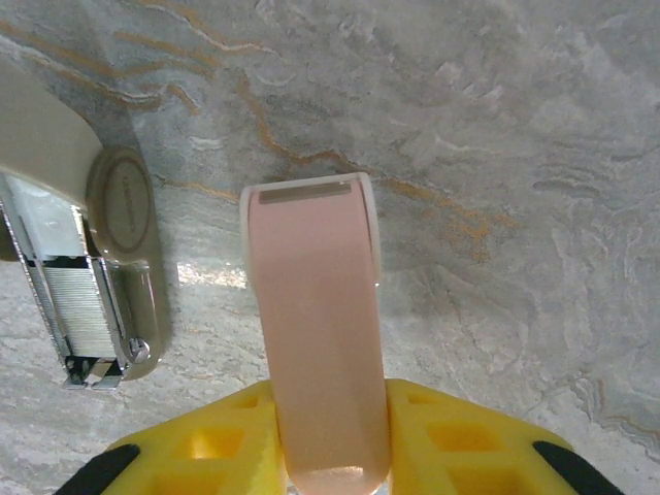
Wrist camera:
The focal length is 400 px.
Q1. Judge whether the stapler located at (x=321, y=310) lies more than 5 inches away from the camera. True or false?
A1. false

Q2. how far away is the spot at pixel (x=513, y=17) from the camera in this shot
Give it in inches. Round it.
A2. around 3 inches

Q3. What's the distance from my viewpoint to the spot at pixel (x=553, y=416), in inches? Round it.
A3. around 5 inches

Q4. The spot at pixel (x=306, y=207) and the spot at pixel (x=583, y=411): how much farther off is the second one, in inches? Round it.
A4. around 2 inches

Q5. How far away from the viewer does the spot at pixel (x=303, y=211) sit, in inches? Round it.
A5. around 3 inches

Q6. How far off is the spot at pixel (x=78, y=424) from whoever took this picture, in inches? Round it.
A6. around 5 inches

Q7. Work out how far the spot at pixel (x=209, y=29) is from the camera's viewpoint. Give it in inches. Round it.
A7. around 3 inches

